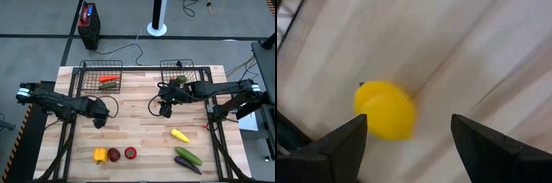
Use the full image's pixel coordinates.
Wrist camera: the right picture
Say whether the rounded yellow pepper at (385, 109) is left of the gripper.
[1] Yes [2] No
Answer: 1
How far must the jaws travel forward to reach the level of the rounded yellow pepper at (385, 109)?
[1] 1.0 in [2] 1.8 in
Answer: 2
